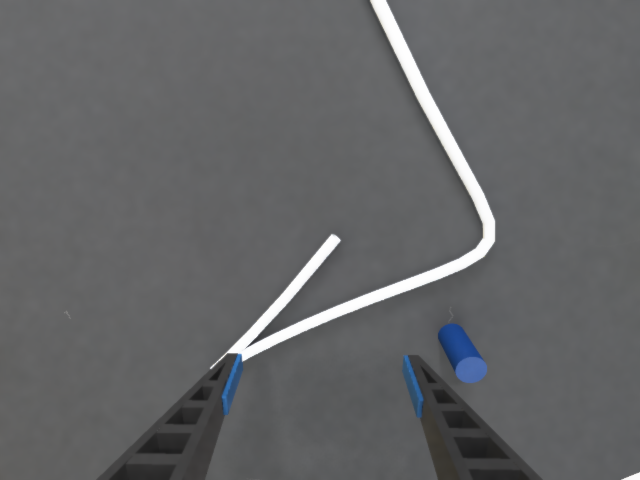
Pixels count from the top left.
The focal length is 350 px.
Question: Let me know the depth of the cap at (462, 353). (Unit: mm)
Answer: 165 mm.

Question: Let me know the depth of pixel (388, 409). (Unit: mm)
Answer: 208 mm.

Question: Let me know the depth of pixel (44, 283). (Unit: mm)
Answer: 193 mm.

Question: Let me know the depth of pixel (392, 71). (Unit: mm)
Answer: 155 mm.

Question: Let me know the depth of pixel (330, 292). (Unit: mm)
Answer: 187 mm.

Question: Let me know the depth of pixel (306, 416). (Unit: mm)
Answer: 212 mm.

